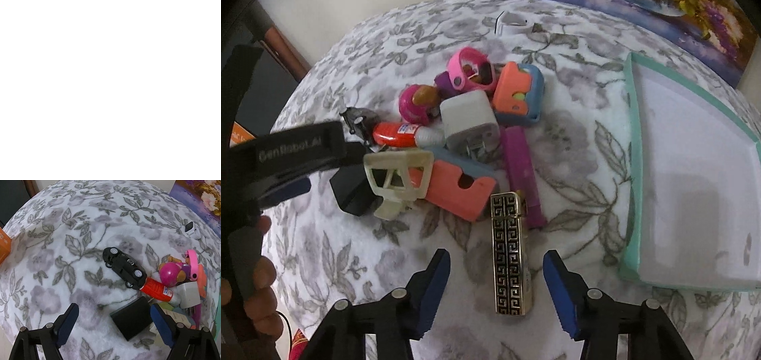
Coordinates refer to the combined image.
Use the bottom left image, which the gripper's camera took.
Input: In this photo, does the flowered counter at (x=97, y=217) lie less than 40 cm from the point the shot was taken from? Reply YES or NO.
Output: YES
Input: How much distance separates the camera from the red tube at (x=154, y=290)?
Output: 13.3 cm
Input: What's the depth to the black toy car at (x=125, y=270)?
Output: 13.8 cm
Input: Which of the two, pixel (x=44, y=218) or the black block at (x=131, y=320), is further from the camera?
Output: Pixel (x=44, y=218)
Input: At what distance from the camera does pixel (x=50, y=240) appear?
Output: 17.9 cm
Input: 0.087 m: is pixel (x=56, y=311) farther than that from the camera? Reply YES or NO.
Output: YES
